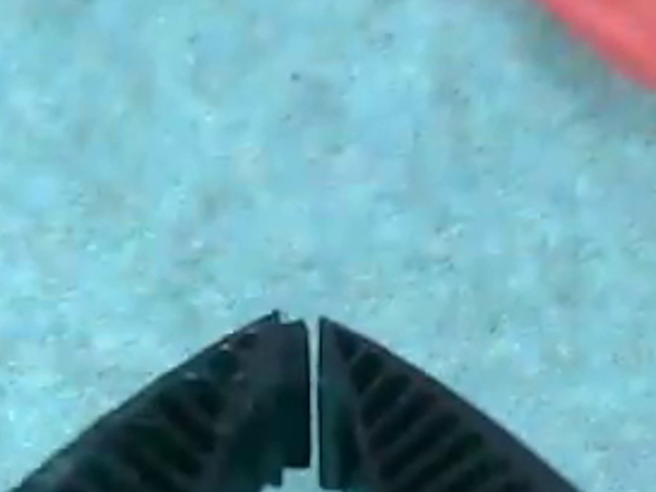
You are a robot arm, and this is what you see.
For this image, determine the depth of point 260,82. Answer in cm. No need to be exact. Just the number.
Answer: 21
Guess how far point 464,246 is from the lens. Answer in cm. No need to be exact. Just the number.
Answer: 22
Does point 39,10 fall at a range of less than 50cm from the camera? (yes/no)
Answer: yes
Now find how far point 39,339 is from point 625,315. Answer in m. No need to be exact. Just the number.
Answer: 0.13
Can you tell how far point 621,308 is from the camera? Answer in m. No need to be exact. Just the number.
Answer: 0.23
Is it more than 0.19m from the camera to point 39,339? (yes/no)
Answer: yes
